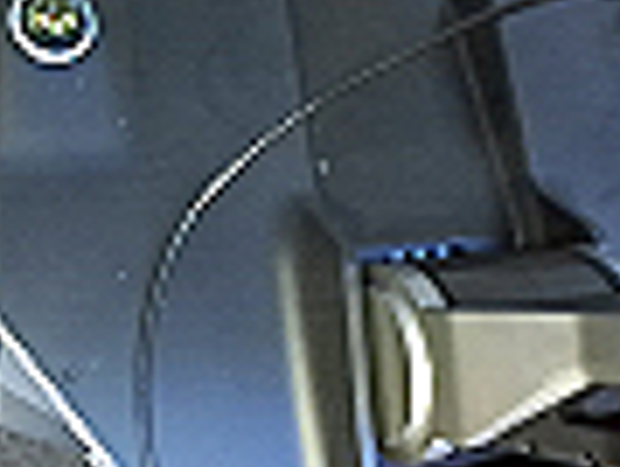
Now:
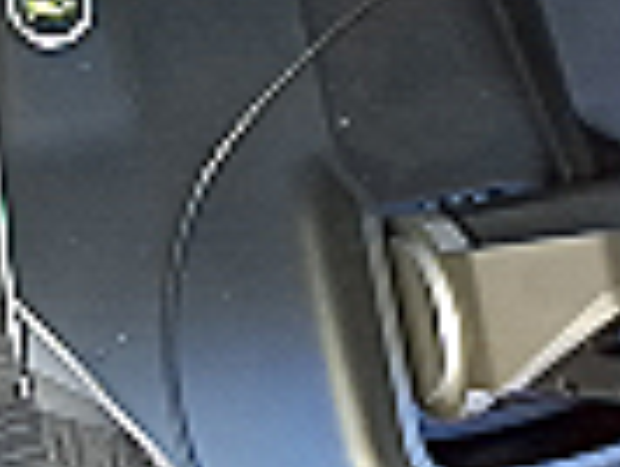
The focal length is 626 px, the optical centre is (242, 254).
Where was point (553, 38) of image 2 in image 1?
[519, 111]
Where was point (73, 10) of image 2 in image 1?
[75, 30]
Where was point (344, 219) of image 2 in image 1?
[324, 264]
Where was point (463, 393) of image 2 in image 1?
[427, 441]
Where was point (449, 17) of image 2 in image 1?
[427, 79]
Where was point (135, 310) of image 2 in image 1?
[112, 335]
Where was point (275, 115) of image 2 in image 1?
[265, 159]
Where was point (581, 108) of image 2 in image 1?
[539, 179]
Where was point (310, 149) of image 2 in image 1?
[294, 193]
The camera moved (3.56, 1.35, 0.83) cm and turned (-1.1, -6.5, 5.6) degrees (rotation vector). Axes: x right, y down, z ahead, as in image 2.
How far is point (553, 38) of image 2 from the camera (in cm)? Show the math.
Match in image 1: (519, 111)
Lens distortion: small
Corrected for the turn = (519, 111) rotated by (1.1, 6.5, -5.6) degrees = (593, 58)
Disparity in x = 593 − 553 = 40 px
Pixels from centre = 593 − 242 = 351 px
Depth = (focal length × move right − pixels from centre × move ahead) / disparity = (626 × 3.56 − 351 × 0.83) / 40 = (2228.56 − 291.33) / 40 = 1937.23 / 40 = 48.4 cm
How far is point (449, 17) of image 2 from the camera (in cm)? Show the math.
Match in image 1: (427, 79)
Lens distortion: small
Corrected for the turn = (427, 79) rotated by (1.1, 6.5, -5.6) degrees = (489, 37)
Disparity in x = 489 − 449 = 40 px
Pixels from centre = 489 − 242 = 247 px
Depth = (focal length × move right − pixels from centre × move ahead) / disparity = (626 × 3.56 − 247 × 0.83) / 40 = (2228.56 − 205.01) / 40 = 2023.55 / 40 = 50.6 cm
